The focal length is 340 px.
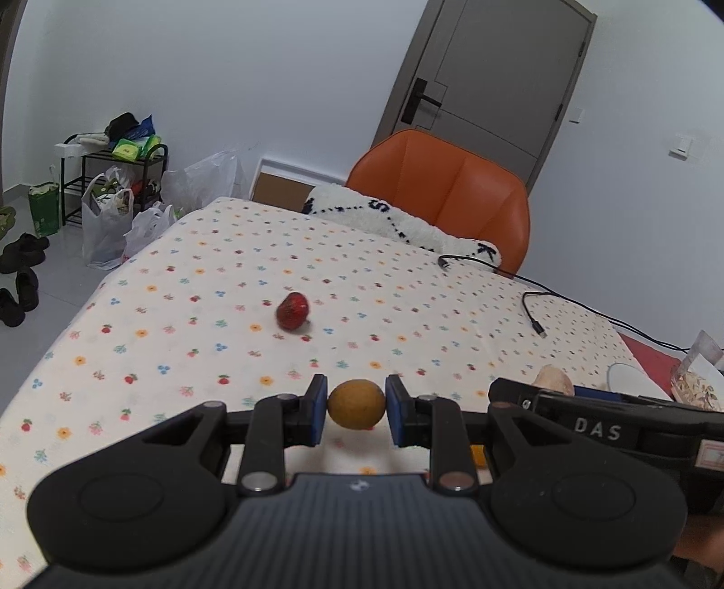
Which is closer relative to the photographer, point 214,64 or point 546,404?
point 546,404

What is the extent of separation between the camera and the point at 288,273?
29.9cm

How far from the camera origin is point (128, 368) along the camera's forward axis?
0.159 metres

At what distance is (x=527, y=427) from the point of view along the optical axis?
0.085m

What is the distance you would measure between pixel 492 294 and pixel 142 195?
1561mm

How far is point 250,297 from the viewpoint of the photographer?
252 mm

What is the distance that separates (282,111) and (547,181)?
1.353m

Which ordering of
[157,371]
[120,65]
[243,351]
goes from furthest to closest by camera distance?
[120,65] → [243,351] → [157,371]

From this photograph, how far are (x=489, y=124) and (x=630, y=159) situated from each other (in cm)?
71.7

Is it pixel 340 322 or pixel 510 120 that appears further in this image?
pixel 510 120

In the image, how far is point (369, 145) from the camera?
58.06 inches

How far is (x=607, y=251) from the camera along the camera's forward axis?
1.028 metres

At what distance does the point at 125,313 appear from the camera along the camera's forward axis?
0.620ft

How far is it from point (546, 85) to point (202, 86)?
1.715 m

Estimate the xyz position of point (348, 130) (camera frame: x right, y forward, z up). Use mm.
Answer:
(-49, 1429, 805)

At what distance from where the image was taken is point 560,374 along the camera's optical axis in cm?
21.5

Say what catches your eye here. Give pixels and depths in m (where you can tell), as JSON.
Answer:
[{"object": "small yellow-brown round fruit", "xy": [356, 403], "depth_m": 0.133}, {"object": "snack bag", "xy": [699, 381]}, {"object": "red fruit", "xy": [293, 311], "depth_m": 0.227}]

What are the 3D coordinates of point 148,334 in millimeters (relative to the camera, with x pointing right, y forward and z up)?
(-134, 184, -20)
